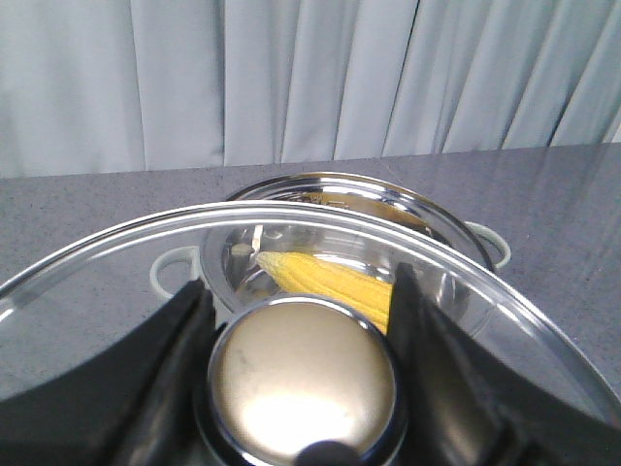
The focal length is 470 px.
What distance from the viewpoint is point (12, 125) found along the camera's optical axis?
2.053 feet

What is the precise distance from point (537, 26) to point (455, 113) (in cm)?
18.5

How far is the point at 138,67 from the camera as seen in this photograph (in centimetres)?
62.5

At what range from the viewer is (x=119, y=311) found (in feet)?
1.517

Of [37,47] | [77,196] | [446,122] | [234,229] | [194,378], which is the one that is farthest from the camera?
[446,122]

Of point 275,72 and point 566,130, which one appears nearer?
point 275,72

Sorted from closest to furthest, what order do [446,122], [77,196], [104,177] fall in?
[77,196]
[104,177]
[446,122]

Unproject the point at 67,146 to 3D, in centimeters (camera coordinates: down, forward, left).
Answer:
(-9.0, 66.4, 33.8)

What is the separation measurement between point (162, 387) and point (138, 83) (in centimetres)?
62.6

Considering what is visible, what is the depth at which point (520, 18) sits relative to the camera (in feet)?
2.556

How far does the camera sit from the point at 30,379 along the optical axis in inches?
15.63

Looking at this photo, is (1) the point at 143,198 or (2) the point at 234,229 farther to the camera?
(1) the point at 143,198

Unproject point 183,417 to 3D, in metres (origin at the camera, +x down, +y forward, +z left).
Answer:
(0.039, 0.091, 0.024)

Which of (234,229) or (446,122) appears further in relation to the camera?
(446,122)

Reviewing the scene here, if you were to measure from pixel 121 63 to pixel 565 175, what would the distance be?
756 millimetres

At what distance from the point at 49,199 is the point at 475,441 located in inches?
26.34

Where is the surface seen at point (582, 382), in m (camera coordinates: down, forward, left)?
(0.060, 0.167, -0.094)

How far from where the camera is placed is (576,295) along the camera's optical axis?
57.9 centimetres

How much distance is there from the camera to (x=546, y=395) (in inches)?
2.96

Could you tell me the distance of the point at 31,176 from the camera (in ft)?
2.206

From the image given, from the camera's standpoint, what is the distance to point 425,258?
20.3cm

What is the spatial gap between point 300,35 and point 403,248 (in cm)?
53.5

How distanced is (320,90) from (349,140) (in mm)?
108
